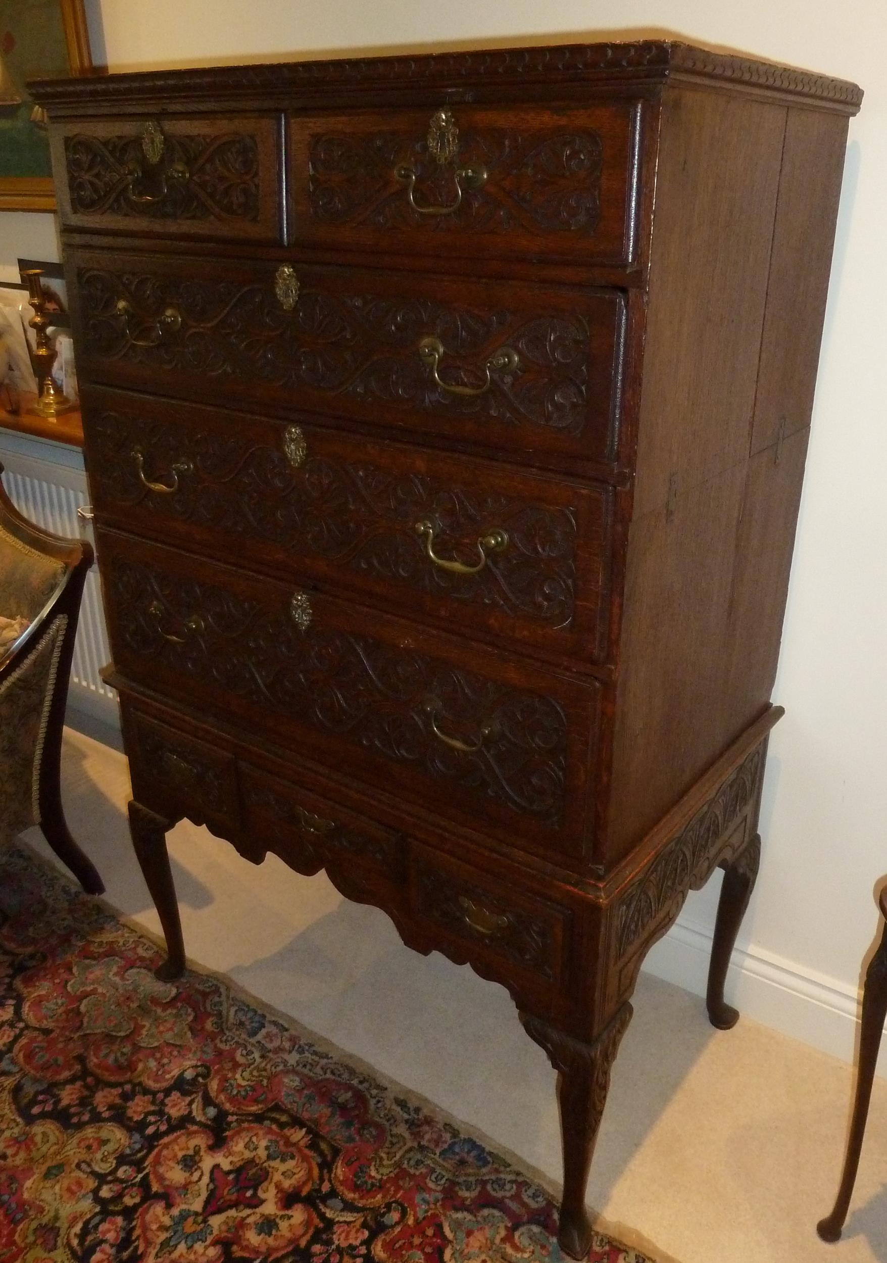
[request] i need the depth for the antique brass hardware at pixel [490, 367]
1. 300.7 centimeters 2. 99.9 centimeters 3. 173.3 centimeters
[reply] 3
